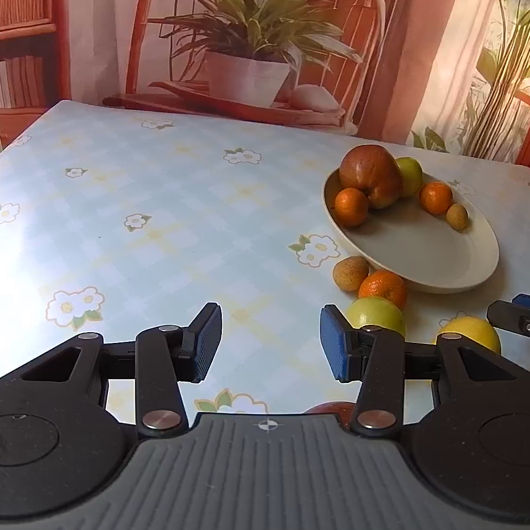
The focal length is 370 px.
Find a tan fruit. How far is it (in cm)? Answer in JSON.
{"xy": [349, 272], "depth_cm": 27.6}
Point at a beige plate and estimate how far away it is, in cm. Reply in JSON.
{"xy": [437, 256], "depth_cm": 33.6}
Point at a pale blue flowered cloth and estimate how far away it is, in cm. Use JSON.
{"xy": [129, 213], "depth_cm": 32.3}
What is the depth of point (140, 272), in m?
0.273
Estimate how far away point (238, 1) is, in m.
0.489
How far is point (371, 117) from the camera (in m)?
0.637
